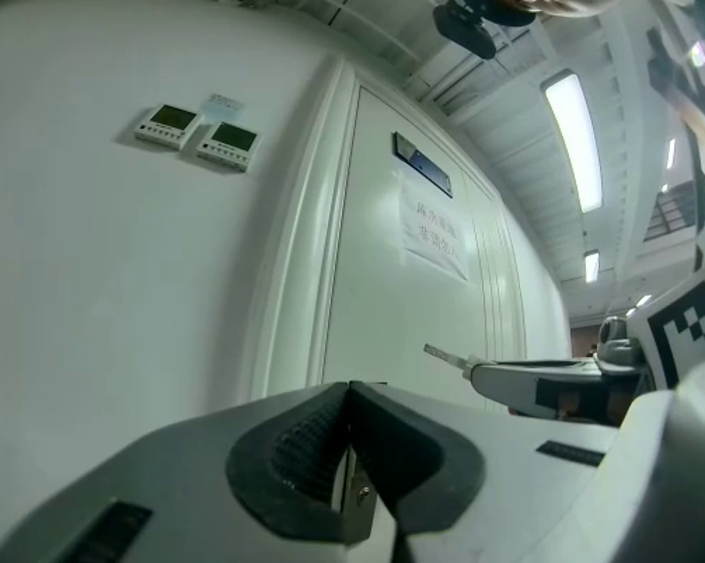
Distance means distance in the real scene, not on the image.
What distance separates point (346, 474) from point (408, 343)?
0.258 meters

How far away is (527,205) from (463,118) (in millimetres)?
1424

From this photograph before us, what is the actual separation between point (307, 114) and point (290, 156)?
15.3cm

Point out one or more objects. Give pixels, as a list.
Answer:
- key (446, 357)

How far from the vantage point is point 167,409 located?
16.9cm

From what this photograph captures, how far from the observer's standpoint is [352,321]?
1.128ft

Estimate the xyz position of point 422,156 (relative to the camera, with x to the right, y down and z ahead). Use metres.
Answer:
(0.236, -0.416, 0.629)

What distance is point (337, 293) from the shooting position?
33.9 centimetres

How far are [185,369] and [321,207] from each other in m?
0.304

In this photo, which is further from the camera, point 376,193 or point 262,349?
point 376,193

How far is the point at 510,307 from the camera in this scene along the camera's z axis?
0.814m

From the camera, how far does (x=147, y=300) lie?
0.185 m

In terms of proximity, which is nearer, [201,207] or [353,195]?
[201,207]

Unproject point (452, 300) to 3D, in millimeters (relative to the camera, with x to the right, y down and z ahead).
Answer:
(263, 50, 532)

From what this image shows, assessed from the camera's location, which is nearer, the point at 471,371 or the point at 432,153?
the point at 471,371

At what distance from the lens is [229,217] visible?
0.261 m

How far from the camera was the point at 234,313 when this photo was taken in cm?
24.1

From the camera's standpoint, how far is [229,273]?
0.247 m
